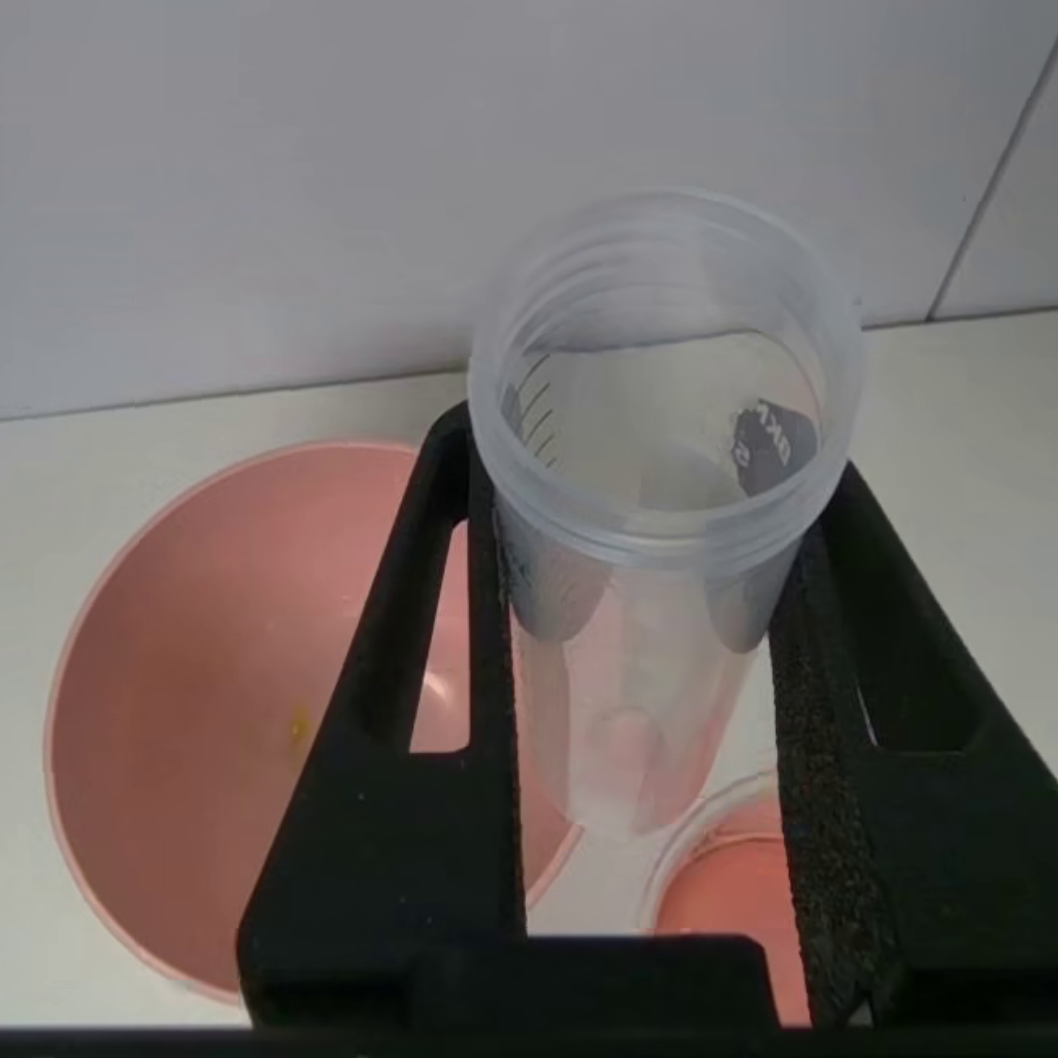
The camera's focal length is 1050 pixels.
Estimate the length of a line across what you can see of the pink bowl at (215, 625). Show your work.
Real size ≈ 13.2 cm
Edges: (114, 931), (273, 453)
Size in pixels = √((273 − 114)² + (931 − 453)²) = 504 px
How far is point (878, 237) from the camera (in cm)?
35.1
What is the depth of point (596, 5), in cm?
25.5
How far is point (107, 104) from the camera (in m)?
0.27
